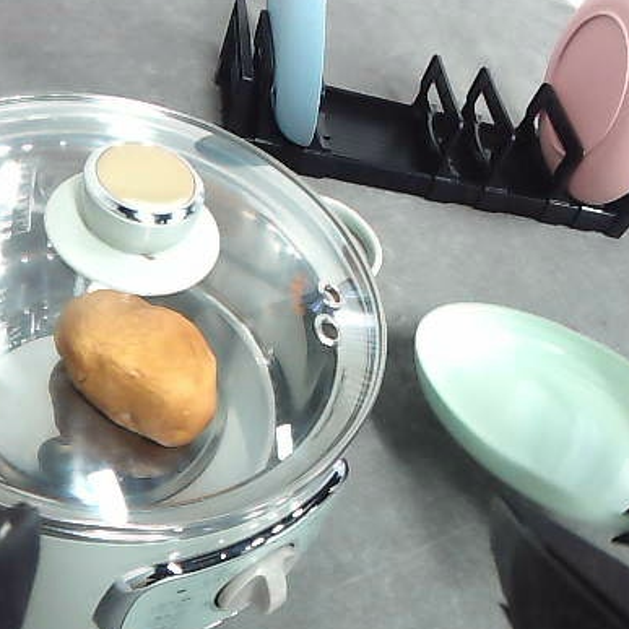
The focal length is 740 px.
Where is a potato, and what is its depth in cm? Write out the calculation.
Position in the image: (137, 358)
Opposite edges: (57, 327), (215, 399)
Apparent size = sqrt((215 - 57)^2 + (399 - 327)^2) = 174 px
Physical size ≈ 8.5 cm
Depth = focal length * physical size / apparent size = 740 * 8.5 / 174 = 36.1 cm
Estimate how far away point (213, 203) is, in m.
0.410
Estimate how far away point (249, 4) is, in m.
0.806
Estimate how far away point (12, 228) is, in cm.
38.1
